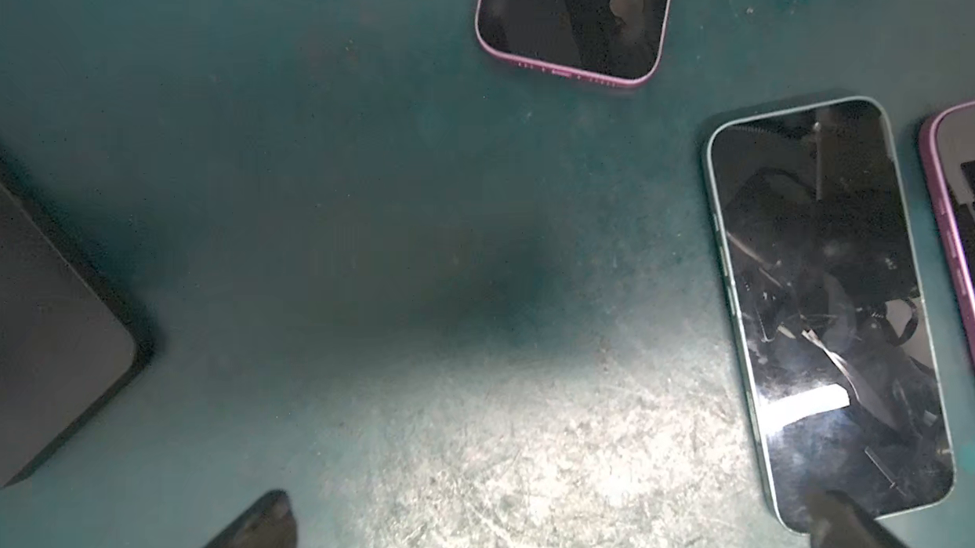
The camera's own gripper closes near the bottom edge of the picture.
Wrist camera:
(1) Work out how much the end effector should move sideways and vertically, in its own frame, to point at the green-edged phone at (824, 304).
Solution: 10.6 cm right; 2.6 cm down.
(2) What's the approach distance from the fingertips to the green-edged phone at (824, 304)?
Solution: 10.3 cm.
